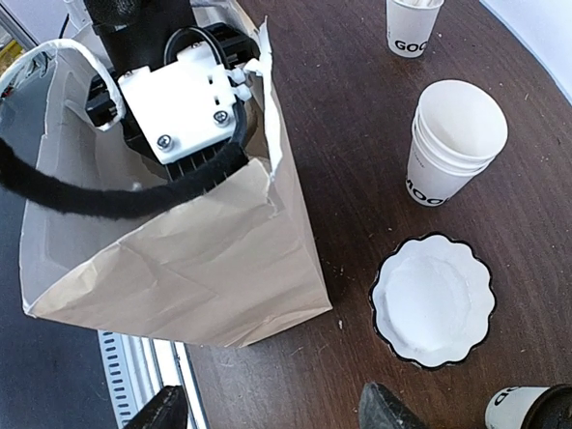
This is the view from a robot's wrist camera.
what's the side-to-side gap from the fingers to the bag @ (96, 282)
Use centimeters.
Left by 6.7 cm
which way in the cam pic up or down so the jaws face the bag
Up
